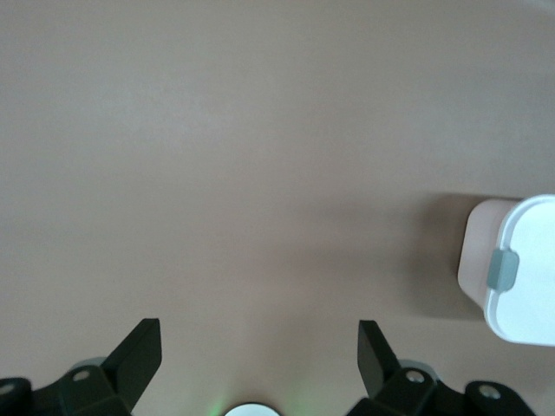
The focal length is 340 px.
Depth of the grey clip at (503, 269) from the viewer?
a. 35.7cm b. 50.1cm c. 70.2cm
b
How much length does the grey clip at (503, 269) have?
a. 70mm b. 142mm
a
